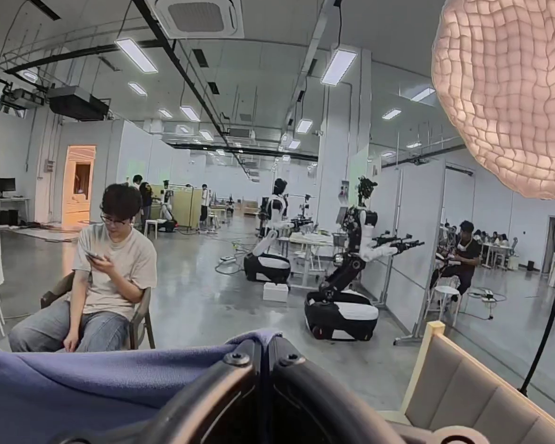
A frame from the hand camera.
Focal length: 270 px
Prompt: When you look at this picture and think about how far things are from the camera, which would you say is nearer, the point at [439, 403] or the point at [423, 384]?
A. the point at [423, 384]
B. the point at [439, 403]
Response: B

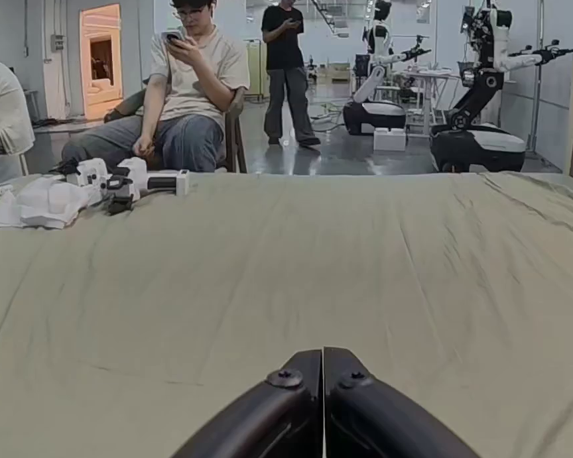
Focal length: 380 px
Prompt: When you look at this picture and think about how far things are from the camera, which would you say is nearer, the point at [366, 109] or the point at [171, 324]?
A. the point at [366, 109]
B. the point at [171, 324]
Response: B

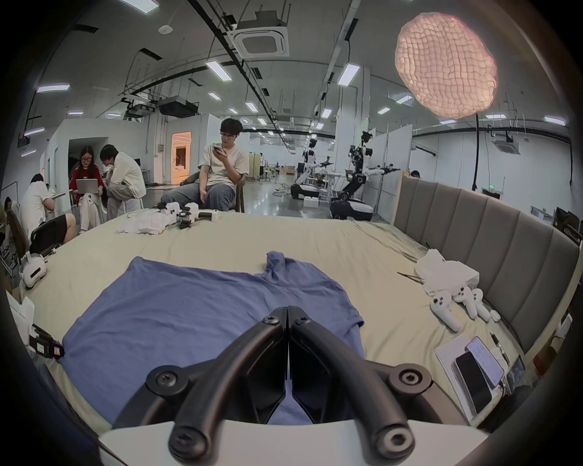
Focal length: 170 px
Prompt: When you look at this picture and think about how far things are from the camera, which would you say is nearer, the point at [268, 173] or the point at [141, 195]?
A. the point at [268, 173]
B. the point at [141, 195]
Response: B

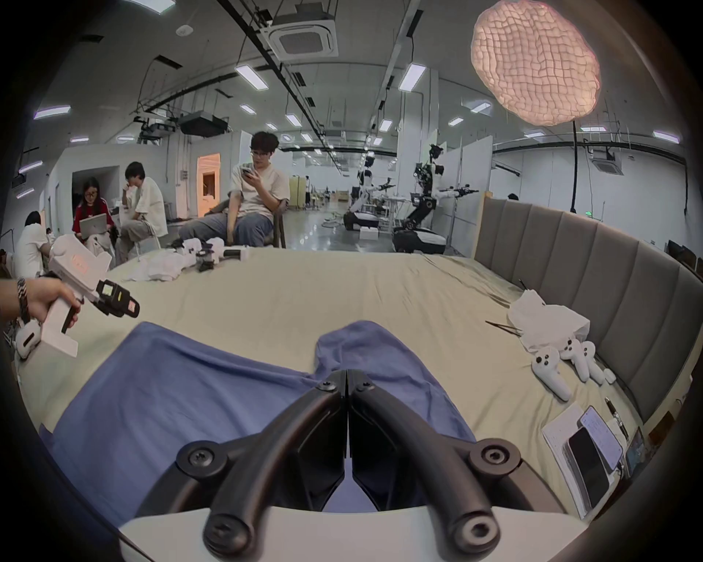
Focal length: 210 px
Prompt: When you look at this picture and think about how far things are from the camera, which would you say is nearer, the point at [233, 412] or the point at [339, 202]?
A. the point at [233, 412]
B. the point at [339, 202]
Response: A

